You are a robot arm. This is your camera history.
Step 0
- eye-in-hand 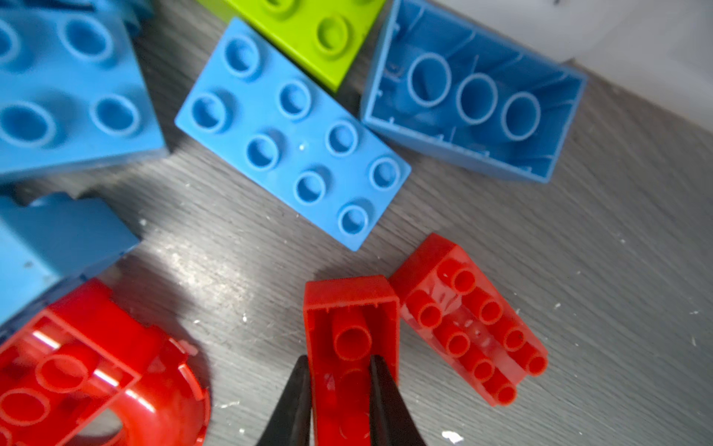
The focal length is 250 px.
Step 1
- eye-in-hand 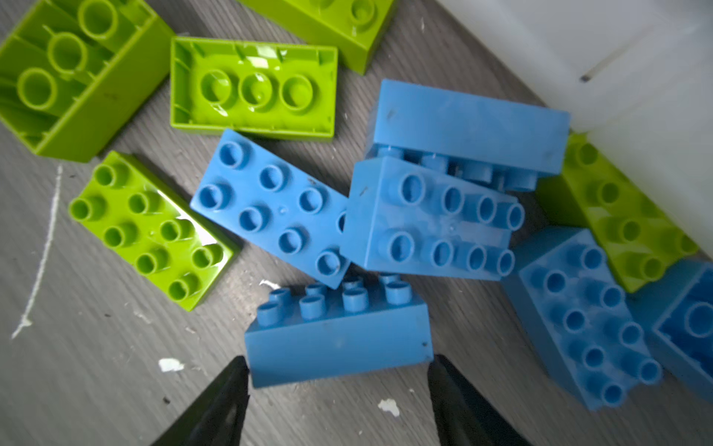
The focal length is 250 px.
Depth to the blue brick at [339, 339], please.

8.5 cm

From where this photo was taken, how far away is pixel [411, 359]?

8.5 cm

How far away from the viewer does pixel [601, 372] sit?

9.9 cm

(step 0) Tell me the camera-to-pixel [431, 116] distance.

8.8 cm

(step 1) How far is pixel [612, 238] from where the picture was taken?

9.5 cm

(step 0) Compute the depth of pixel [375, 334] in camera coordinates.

9.8 cm

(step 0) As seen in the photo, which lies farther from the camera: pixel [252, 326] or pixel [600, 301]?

pixel [600, 301]

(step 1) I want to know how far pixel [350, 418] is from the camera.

11.9 cm

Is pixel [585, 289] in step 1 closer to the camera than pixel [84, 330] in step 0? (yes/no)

no

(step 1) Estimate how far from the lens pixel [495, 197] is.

9.0 cm

